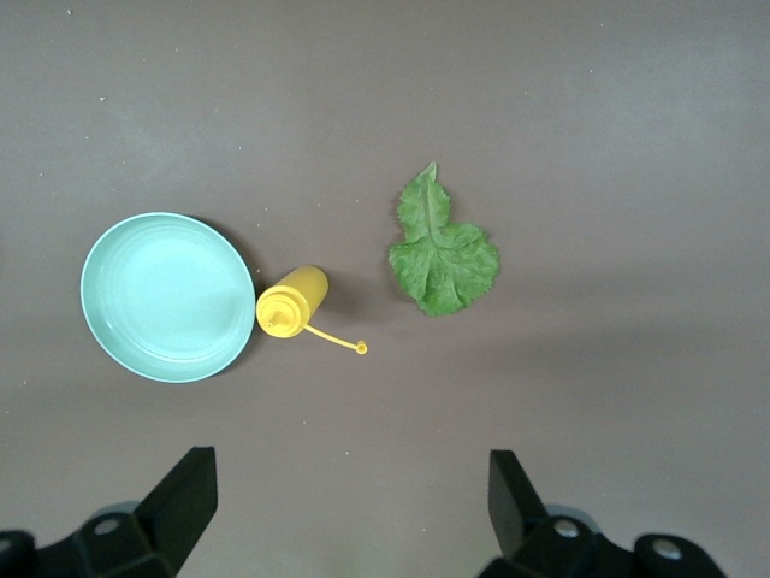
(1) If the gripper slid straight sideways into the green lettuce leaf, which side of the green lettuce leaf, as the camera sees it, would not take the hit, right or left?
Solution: Right
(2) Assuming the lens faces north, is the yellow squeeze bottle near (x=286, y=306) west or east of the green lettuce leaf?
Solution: West
